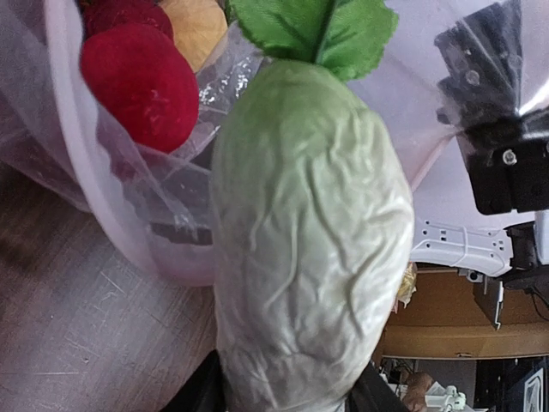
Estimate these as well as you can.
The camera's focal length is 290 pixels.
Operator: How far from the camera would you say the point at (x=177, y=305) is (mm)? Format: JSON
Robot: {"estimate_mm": 236}
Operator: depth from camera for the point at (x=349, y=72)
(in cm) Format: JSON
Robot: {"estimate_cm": 6}
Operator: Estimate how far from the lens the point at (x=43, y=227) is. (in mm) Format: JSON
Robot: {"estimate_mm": 141}
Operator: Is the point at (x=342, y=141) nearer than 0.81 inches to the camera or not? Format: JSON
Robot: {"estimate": false}
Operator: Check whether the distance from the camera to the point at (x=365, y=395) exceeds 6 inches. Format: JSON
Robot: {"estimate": false}
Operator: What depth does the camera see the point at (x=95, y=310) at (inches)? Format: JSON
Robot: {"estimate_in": 7}
